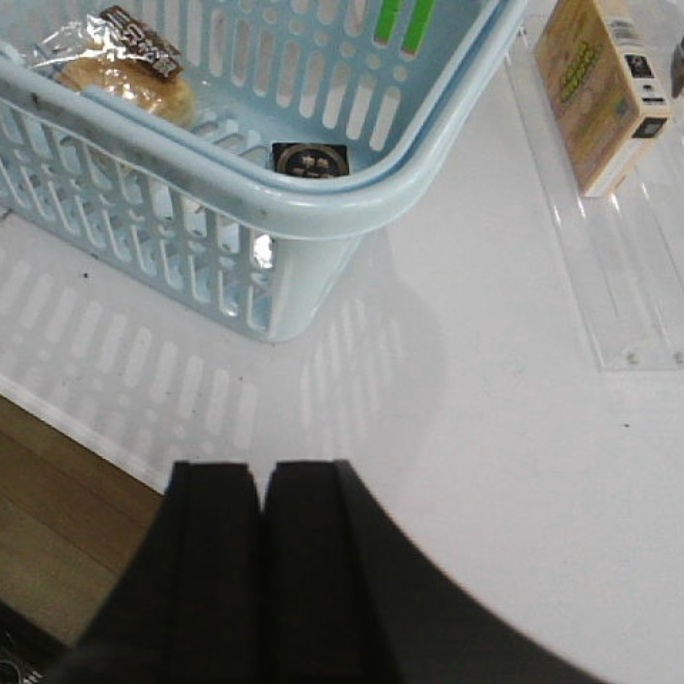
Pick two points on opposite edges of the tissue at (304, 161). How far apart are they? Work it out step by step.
Actual span ≈ 5.3 cm
Edge pixels: (272, 161), (348, 161)
Apparent span = 348 - 272 = 76 px
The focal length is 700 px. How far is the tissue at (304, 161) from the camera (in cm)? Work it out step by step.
Distance from the camera = focal length · actual span / apparent span = 700 · 5.3 / 76 = 48.8 cm
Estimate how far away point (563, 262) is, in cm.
49.7
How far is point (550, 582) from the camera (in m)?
0.39
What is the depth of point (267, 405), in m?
0.43
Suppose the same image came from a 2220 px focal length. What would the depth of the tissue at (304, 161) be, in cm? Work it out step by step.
Distance from the camera = focal length · actual span / apparent span = 2220 · 5.3 / 76 = 154.8 cm
